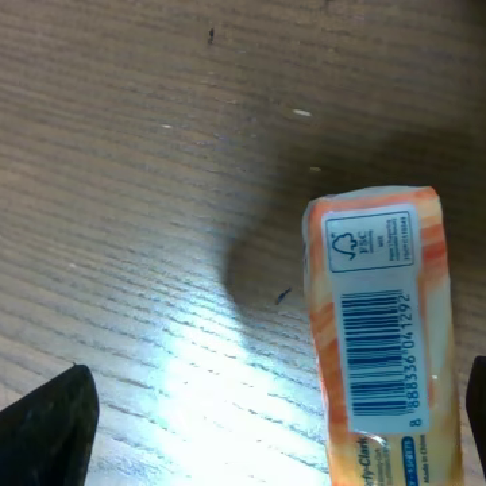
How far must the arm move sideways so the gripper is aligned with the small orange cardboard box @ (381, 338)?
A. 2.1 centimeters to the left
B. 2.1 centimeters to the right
B
